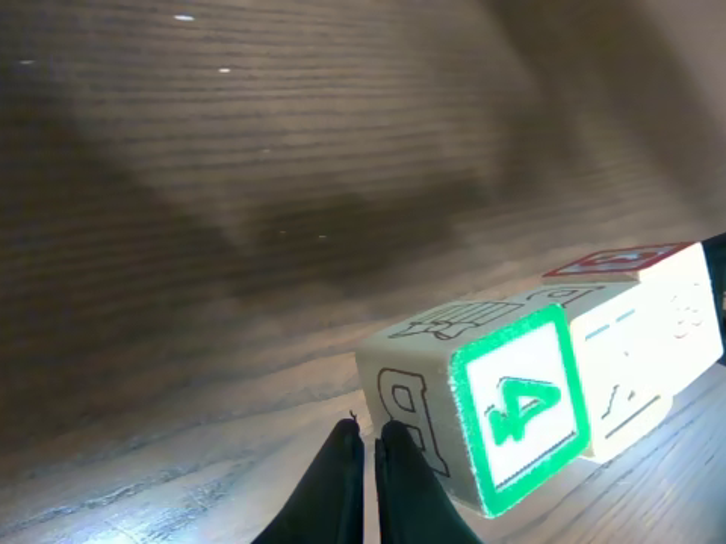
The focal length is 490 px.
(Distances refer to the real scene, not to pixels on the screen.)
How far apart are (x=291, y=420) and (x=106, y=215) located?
0.251 feet

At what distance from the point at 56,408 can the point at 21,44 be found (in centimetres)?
8.8

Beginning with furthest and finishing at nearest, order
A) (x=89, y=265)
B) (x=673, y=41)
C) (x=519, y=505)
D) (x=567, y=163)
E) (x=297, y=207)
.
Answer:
(x=673, y=41) → (x=567, y=163) → (x=519, y=505) → (x=297, y=207) → (x=89, y=265)

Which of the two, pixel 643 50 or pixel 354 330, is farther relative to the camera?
pixel 643 50

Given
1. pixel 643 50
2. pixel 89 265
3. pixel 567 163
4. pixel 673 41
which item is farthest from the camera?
pixel 673 41

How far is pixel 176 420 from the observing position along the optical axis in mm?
129

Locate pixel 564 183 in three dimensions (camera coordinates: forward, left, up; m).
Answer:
(0.240, -0.100, 0.044)

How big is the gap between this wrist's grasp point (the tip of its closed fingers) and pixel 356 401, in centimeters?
6.6

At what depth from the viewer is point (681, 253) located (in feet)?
0.38

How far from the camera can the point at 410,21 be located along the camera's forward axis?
0.636ft

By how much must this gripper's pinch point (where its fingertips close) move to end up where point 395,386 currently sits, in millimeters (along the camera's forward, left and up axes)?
(-5, -5, 13)

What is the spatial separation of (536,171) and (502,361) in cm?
16.9

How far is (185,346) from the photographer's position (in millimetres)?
132

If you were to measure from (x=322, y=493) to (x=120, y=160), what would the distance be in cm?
10.4

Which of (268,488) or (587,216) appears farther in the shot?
(587,216)

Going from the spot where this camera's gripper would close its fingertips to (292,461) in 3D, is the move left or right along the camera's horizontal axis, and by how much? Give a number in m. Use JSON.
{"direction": "left", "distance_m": 0.022}

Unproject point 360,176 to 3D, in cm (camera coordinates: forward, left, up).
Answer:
(17.1, 0.1, 3.3)

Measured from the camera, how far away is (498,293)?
204 mm

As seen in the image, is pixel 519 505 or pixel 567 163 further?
pixel 567 163

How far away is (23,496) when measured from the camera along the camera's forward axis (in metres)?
0.11

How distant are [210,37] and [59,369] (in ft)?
0.33

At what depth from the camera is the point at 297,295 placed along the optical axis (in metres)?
0.15

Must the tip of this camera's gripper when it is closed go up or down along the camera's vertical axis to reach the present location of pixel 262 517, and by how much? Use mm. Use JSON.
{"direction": "down", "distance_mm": 36}

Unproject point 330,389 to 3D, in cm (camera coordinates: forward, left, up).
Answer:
(15.5, 1.0, -3.7)

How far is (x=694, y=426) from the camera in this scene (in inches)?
11.35

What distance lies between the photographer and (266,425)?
0.468 ft
